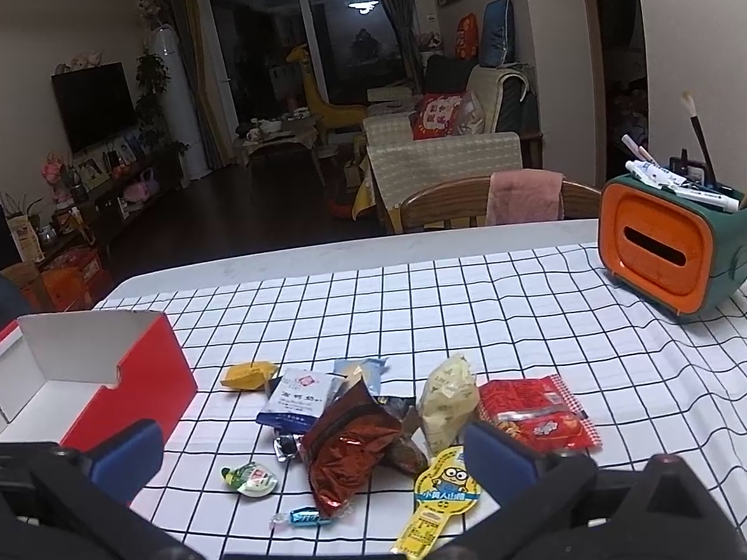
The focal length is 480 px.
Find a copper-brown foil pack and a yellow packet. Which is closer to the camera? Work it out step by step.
Copper-brown foil pack: pixel (345, 443), depth ≈ 34.7 cm
Yellow packet: pixel (247, 375), depth ≈ 50.4 cm
Comparison: 34.7 < 50.4
Closer to the camera: copper-brown foil pack
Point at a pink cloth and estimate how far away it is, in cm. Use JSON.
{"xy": [522, 196], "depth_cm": 85.5}
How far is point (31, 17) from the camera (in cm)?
257.2
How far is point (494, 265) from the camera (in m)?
0.643
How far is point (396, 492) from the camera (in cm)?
36.6
